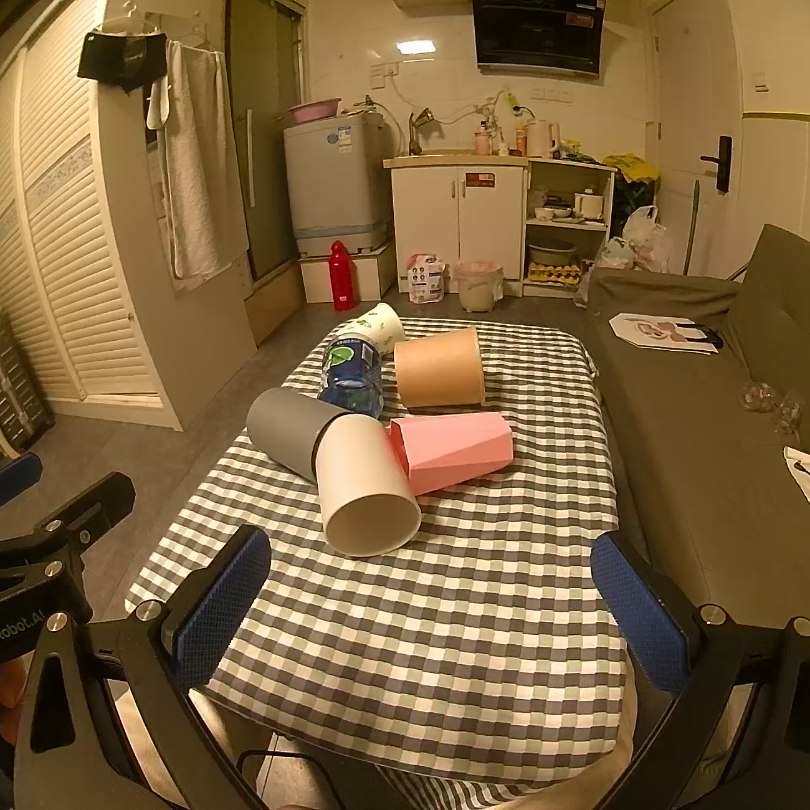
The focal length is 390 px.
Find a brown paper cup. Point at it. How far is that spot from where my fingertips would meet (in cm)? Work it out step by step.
Where the fingertips would meet: at (435, 524), depth: about 12.9 cm
Brown paper cup: at (438, 369), depth: about 38.4 cm
Forward = object depth - fingertip depth = 38.4 - 12.9 = 25.5 cm
Right of the fingertips: about 0.5 cm
Down from the fingertips: about -8.5 cm
Distance = sqrt(forward^2 + right^2 + down^2) = sqrt(25.5^2 + 0.5^2 + (-8.5)^2) = 26.9 cm
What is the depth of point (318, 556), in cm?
28.1
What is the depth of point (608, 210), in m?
1.743
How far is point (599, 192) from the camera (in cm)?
177.4
